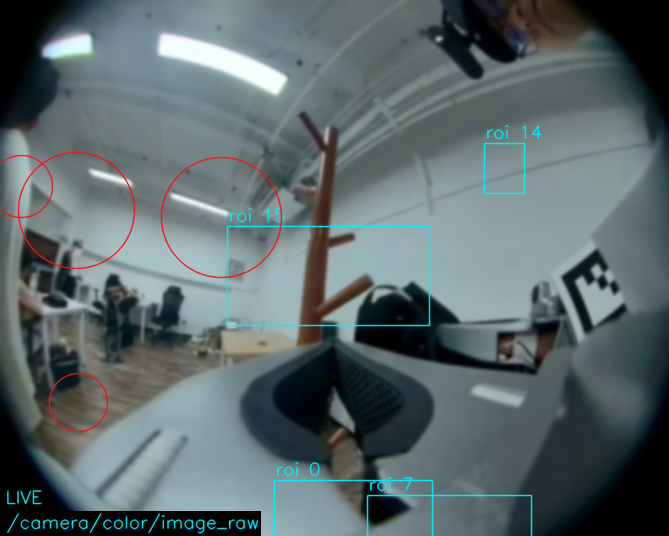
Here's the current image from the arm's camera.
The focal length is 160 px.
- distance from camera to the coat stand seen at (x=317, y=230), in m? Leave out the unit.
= 0.24
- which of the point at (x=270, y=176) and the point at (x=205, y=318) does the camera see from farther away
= point at (x=205, y=318)
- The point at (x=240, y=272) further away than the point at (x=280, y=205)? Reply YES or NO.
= YES.
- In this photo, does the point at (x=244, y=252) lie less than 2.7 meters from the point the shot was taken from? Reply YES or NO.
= NO.
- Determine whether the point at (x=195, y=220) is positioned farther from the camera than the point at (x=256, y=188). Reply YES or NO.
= YES.
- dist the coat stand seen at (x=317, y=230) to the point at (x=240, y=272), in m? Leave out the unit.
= 4.63
